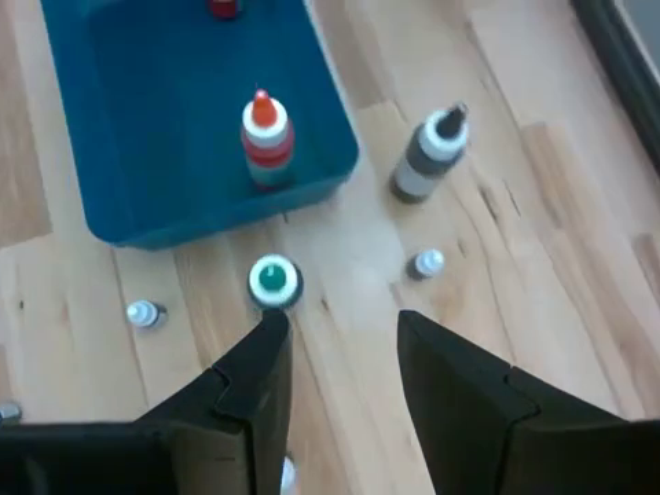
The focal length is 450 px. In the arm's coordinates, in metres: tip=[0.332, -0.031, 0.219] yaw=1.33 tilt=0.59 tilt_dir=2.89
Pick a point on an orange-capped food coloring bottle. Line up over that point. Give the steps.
Orange-capped food coloring bottle: at (268, 132)
Going straight down, the gripper lands at: (314, 344)
Offset right in the picture ≈ -0.031 m
Offset up in the picture ≈ 0.121 m
Picture right, in the arm's axes = (cos(yaw), sin(yaw)) = (cos(1.33), sin(1.33)) = (0.238, 0.971)
Picture up, in the arm's axes = (-sin(yaw), cos(yaw)) = (-0.971, 0.238)
Move = offset right × picture right + offset up × picture up = -0.031 × (0.238, 0.971) + 0.121 × (-0.971, 0.238) = (-0.125, -0.001) m
New position = tip + move = (0.332, -0.031) + (-0.125, -0.001) = (0.207, -0.032) m
Length of the move = √((-0.125)² + (-0.001)²) = 0.125 m
Already lined up (within 0.02 m)? 0.125 ≥ 0.02, so no
